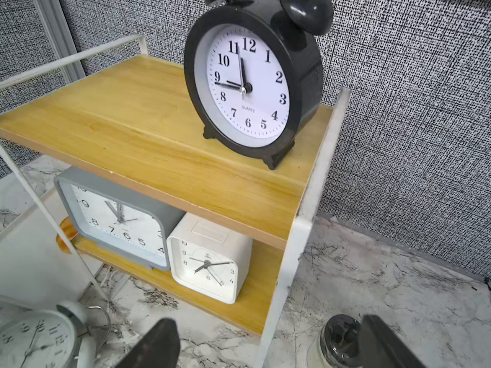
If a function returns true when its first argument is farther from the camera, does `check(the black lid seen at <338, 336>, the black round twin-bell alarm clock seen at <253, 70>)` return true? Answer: Yes.
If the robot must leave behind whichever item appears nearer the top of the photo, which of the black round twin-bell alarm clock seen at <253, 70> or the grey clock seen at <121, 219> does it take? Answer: The grey clock.
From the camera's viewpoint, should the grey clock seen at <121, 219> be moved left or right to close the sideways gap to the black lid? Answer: Right.
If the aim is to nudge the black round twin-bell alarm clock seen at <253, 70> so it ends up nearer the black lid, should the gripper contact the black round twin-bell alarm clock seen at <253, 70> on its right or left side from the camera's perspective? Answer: Left.
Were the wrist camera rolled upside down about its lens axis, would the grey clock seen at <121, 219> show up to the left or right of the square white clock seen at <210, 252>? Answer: Right.
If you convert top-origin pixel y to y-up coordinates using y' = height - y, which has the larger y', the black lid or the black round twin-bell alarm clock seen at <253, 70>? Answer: The black round twin-bell alarm clock.
